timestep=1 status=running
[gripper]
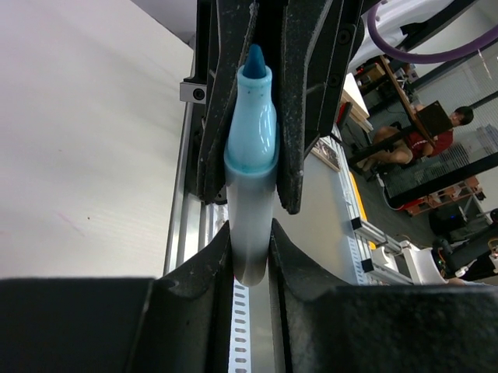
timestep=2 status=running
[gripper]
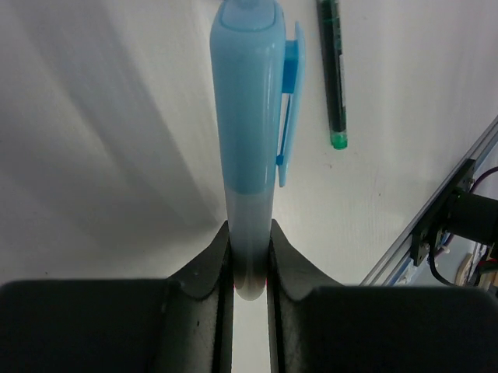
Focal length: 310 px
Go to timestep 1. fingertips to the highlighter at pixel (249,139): 3.3 inches
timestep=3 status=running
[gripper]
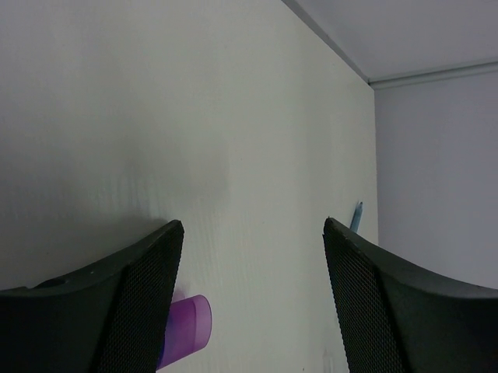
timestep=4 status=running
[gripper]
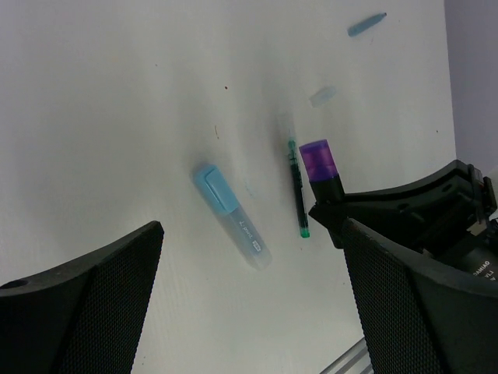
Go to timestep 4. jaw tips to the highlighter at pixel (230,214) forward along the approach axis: 3.1 inches
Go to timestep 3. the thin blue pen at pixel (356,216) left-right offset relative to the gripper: 7.1 inches to the right
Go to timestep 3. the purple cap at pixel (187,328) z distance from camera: 5.4 inches
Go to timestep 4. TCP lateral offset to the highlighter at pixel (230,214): 0.7 inches to the left
